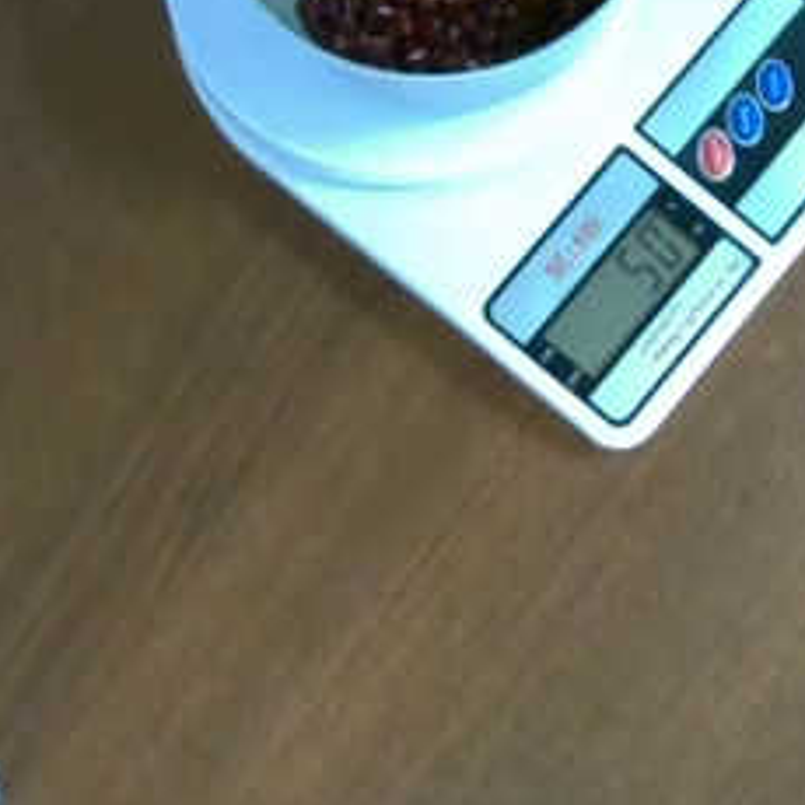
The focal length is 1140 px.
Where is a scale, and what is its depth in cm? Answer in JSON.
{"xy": [596, 211], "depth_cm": 34.2}
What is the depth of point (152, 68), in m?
0.377
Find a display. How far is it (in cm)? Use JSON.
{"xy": [652, 260], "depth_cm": 34.3}
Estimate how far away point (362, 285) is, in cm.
36.3
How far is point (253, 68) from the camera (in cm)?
33.0
